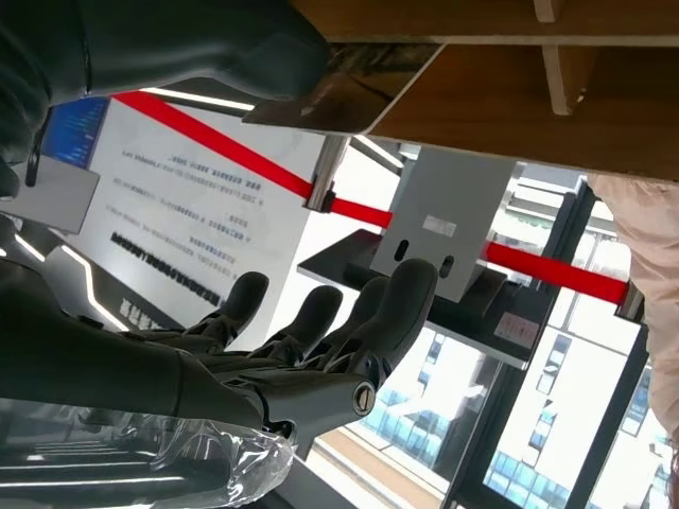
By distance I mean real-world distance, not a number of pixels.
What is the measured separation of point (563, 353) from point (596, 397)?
346mm

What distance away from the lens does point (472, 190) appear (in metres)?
0.95

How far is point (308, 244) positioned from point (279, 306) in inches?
19.46

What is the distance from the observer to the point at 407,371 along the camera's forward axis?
395.6 cm

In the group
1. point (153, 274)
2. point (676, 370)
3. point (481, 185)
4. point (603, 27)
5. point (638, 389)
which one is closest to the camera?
point (603, 27)

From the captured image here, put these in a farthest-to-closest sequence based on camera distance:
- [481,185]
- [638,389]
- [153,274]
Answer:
[153,274], [638,389], [481,185]

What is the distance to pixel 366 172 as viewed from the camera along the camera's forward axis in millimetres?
3678

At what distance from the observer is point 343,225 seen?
3.56m

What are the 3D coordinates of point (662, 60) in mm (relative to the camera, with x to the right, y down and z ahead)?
(79, -47, 114)

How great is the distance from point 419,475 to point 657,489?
161.9 centimetres

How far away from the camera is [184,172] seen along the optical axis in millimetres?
3984

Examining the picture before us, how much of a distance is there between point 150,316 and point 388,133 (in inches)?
164.81

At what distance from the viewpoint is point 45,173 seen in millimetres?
1256

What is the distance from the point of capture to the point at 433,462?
3.70m

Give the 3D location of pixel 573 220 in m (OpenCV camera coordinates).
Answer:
(1.714, -0.252, 3.402)

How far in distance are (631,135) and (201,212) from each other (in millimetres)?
3884

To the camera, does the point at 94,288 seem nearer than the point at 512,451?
No

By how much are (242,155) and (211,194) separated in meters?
2.75

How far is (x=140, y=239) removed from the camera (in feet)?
13.64

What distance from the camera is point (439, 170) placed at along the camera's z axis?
98.2 cm

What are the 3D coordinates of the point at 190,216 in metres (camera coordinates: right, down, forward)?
(-1.268, -0.319, 3.846)

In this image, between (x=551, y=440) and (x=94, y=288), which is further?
(x=94, y=288)

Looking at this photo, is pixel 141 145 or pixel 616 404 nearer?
pixel 616 404
